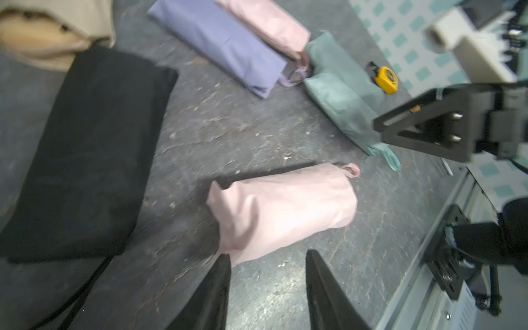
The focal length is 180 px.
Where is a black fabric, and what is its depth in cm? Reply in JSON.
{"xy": [74, 218], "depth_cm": 11.1}
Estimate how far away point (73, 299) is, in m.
0.123
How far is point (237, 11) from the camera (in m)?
0.273
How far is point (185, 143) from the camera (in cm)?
19.5
